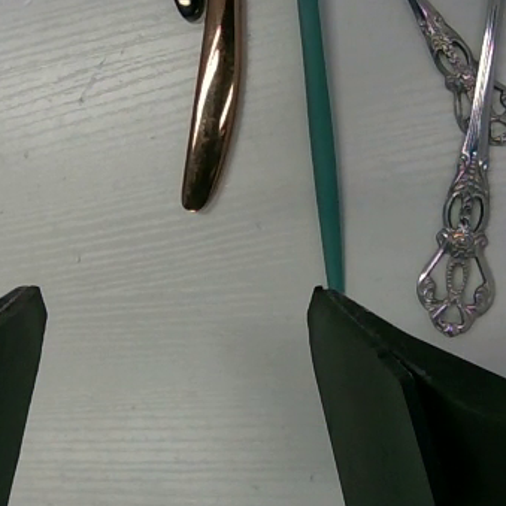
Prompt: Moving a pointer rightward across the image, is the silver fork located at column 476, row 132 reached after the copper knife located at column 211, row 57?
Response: yes

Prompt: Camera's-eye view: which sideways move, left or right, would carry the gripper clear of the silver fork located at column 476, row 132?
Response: left

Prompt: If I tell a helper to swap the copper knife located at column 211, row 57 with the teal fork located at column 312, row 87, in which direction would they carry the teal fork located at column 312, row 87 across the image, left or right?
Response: left

